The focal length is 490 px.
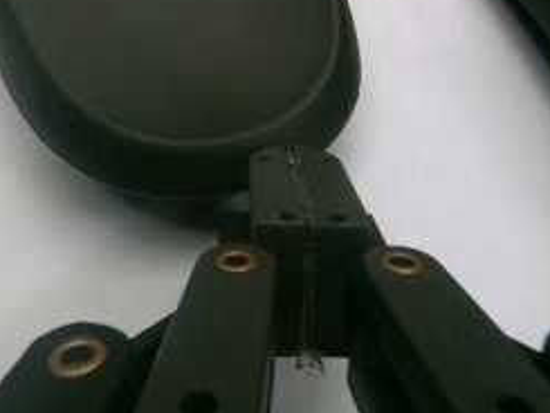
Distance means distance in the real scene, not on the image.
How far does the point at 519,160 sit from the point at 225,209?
0.087 m

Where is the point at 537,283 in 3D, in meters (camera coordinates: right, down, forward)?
(0.065, 0.019, 0.122)

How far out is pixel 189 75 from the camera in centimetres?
10.0

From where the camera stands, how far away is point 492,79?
0.508 feet

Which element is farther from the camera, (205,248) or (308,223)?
(205,248)

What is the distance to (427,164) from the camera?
136 mm

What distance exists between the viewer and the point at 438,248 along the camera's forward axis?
0.124 metres

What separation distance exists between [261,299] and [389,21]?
130 mm

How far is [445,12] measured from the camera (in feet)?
0.554

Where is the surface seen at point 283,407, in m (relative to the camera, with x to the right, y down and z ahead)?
(0.002, 0.042, 0.102)

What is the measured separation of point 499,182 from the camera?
13.6 cm

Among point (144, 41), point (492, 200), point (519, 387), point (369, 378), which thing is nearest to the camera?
point (519, 387)

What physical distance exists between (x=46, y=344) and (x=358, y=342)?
4.7cm

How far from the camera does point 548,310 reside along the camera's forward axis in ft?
0.389

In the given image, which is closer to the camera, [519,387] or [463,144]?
[519,387]

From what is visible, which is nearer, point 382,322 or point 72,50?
point 382,322

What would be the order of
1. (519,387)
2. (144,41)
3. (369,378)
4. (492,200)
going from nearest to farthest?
(519,387)
(369,378)
(144,41)
(492,200)

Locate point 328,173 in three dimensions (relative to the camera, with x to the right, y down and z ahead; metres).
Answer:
(0.010, -0.006, 0.093)

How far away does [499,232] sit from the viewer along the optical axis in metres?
0.128

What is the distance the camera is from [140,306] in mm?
109

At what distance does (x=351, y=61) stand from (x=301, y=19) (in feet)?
0.050

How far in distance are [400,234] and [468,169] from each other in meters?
0.031
